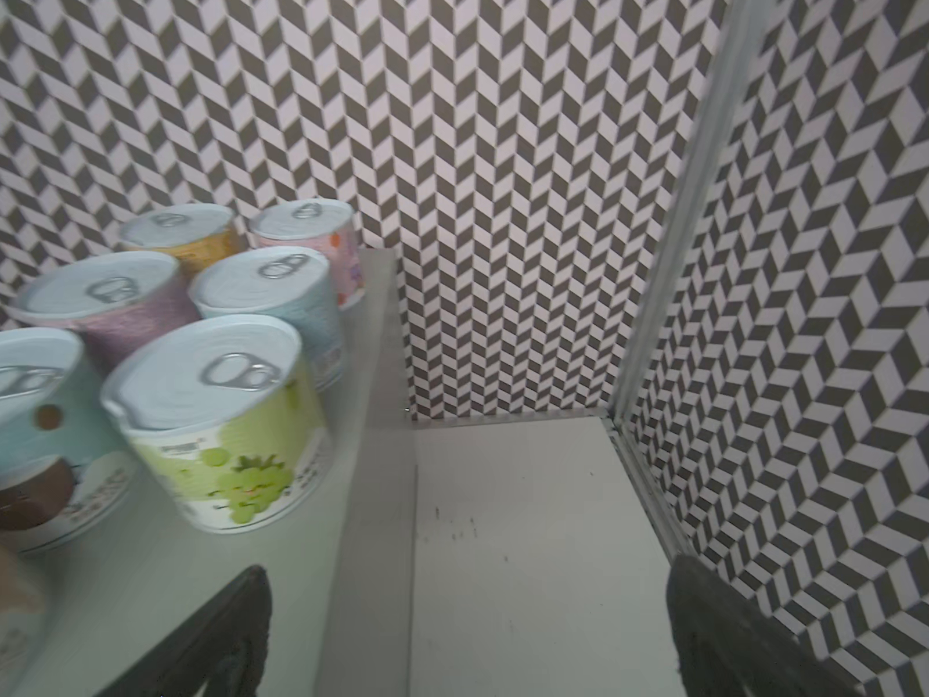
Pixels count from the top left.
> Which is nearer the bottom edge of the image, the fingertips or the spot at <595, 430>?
the fingertips
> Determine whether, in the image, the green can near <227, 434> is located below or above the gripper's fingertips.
above
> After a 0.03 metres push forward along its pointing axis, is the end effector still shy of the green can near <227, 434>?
yep
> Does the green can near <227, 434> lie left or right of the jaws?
left
